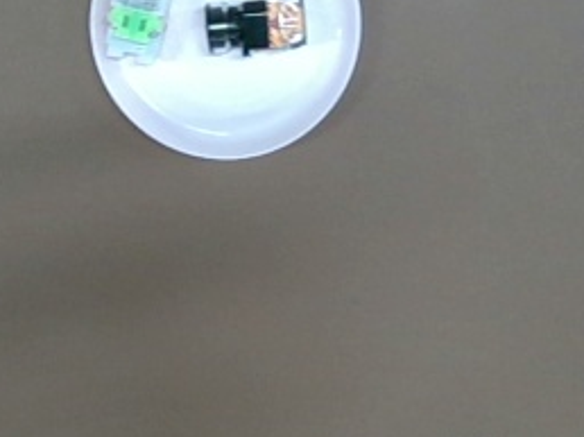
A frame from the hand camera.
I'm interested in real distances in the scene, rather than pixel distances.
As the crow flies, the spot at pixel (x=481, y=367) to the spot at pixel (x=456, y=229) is 11 cm.
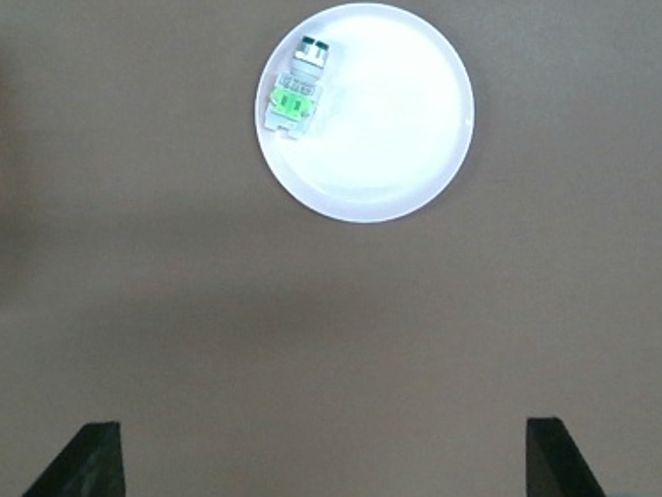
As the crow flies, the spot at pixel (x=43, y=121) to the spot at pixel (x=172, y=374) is 25 cm.
